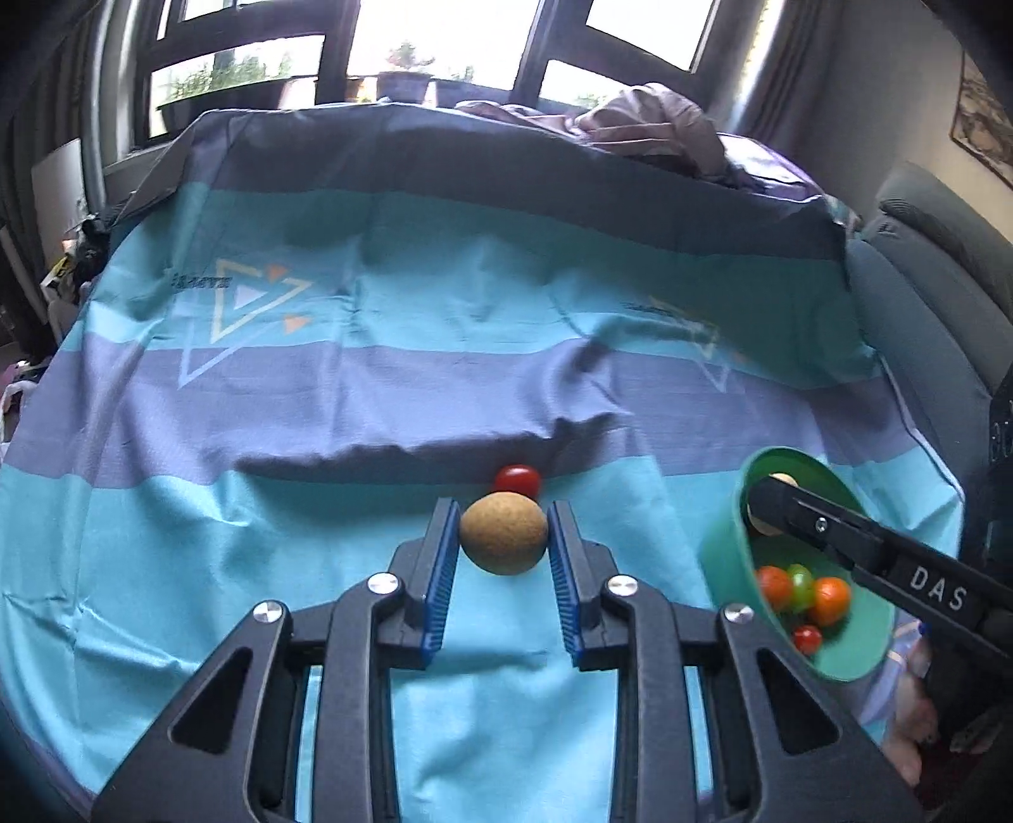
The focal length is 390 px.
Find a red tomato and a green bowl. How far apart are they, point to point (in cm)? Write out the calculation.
Red tomato: at (511, 478), depth ≈ 25.6 cm
Green bowl: at (729, 535), depth ≈ 20.4 cm
Difference across the image ≈ 13.8 cm
Depth difference = 25.6 − 20.4 = 5.2 cm
Straight-line distance = √(difference across the image² + depth difference²) = √(13.8² + 5.2²) = 14.7 cm
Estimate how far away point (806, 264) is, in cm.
51.1
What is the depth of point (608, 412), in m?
0.300
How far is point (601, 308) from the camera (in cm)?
47.8
